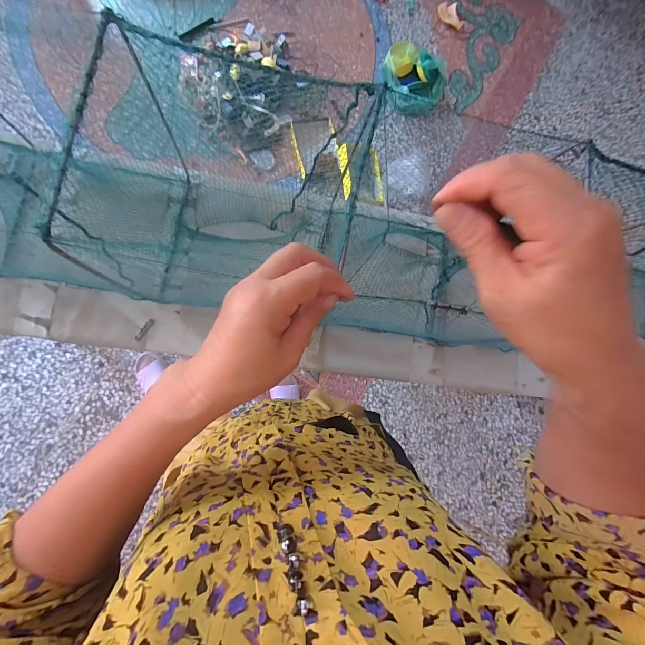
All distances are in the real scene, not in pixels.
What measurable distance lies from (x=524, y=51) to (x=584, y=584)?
192.9 cm

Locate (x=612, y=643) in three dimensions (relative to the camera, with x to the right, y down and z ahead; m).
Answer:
(0.158, 0.175, 0.176)

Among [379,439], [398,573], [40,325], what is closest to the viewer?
[398,573]

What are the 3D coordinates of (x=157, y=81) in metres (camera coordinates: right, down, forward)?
(-0.597, -0.869, 1.165)

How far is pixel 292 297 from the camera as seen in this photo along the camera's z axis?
0.646 ft

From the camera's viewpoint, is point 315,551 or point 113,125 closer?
point 315,551

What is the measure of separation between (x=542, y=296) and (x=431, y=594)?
0.168 meters

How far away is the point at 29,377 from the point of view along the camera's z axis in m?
1.053

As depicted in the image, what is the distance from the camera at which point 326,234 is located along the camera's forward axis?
21.53 inches

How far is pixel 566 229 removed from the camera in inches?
5.34

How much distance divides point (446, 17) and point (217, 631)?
1.966m

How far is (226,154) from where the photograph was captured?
1.208m

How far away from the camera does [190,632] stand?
0.507 feet

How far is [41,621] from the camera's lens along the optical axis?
0.182 metres

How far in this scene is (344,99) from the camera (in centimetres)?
126.1

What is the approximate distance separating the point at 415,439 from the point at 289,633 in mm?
1191

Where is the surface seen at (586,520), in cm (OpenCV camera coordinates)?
(17.7, 13.3, 21.6)

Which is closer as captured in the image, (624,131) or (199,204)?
(199,204)

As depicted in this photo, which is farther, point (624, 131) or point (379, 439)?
point (624, 131)

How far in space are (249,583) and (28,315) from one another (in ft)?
1.657

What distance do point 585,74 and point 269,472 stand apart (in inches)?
82.11

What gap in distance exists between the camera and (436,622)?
166 millimetres

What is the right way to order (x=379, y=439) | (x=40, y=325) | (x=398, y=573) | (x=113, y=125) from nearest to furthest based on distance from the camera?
1. (x=398, y=573)
2. (x=379, y=439)
3. (x=40, y=325)
4. (x=113, y=125)
